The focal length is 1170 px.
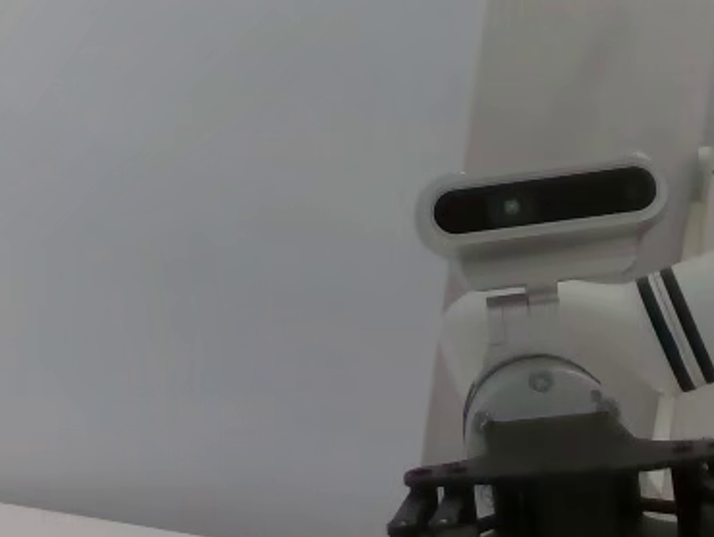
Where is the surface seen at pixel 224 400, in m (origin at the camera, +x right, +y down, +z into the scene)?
(-0.104, 0.104, 0.926)

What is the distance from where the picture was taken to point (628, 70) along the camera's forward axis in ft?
6.592

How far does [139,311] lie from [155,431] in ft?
0.312

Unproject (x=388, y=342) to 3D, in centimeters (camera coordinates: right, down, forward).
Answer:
(2.5, 5.8, 92.3)

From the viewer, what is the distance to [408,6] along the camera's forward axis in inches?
35.34

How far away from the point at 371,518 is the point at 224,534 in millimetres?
116

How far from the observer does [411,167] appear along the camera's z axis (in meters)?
0.909

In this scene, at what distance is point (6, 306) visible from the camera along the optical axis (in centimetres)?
91.9

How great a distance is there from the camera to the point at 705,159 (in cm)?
205.1

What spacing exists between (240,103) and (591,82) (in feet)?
4.021

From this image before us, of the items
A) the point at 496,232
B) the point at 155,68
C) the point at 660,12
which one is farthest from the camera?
the point at 660,12

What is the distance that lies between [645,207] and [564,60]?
154.0 centimetres

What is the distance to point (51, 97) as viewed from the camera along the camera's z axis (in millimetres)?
903

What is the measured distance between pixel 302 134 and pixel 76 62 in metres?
0.182

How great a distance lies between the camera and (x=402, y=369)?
92.6 centimetres

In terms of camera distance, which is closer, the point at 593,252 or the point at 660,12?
the point at 593,252

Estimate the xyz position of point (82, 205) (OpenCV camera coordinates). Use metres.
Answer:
(-0.214, -0.049, 0.911)

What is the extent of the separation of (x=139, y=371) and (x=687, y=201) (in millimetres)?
1359

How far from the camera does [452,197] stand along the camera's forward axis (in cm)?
52.7

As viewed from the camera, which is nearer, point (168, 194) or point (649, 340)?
point (649, 340)

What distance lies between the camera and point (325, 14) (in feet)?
2.945

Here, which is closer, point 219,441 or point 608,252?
point 608,252

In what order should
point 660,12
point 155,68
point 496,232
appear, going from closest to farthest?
point 496,232
point 155,68
point 660,12
